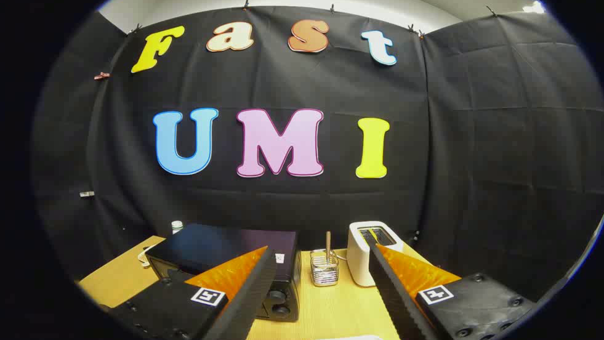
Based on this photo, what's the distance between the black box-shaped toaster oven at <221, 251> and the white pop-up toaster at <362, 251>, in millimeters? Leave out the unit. 333
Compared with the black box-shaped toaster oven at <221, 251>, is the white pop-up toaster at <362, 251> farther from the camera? yes
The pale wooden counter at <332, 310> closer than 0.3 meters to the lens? no
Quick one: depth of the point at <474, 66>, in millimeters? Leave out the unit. 588
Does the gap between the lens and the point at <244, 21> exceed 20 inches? yes
